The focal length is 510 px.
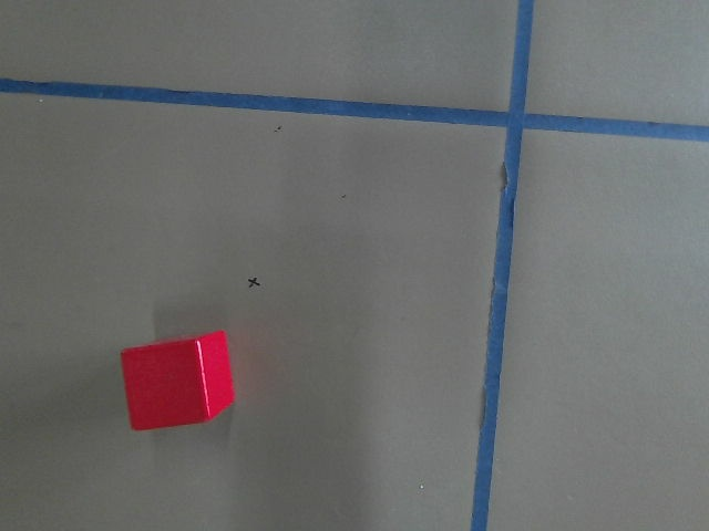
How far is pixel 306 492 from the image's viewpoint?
13.56 inches

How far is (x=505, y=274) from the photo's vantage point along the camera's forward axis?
0.338 metres

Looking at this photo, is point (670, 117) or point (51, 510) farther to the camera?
point (51, 510)

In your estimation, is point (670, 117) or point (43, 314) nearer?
point (670, 117)

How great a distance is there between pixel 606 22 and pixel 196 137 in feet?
0.937

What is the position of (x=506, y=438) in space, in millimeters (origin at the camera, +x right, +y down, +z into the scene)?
(99, 115, 336)

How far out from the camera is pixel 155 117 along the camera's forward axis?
358mm

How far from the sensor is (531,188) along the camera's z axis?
1.110 ft

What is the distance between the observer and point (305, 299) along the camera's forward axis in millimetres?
348

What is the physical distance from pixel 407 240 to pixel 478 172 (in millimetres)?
65

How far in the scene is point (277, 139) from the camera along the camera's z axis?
13.83 inches

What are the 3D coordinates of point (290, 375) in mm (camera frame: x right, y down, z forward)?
(-44, 76, 347)

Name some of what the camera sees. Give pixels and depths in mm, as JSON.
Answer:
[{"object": "lone block", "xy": [177, 379], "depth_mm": 301}]

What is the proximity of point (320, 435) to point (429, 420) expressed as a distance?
0.073 meters

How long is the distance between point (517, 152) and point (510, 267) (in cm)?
7.7

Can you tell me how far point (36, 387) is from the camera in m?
0.360

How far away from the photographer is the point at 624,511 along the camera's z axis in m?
0.330
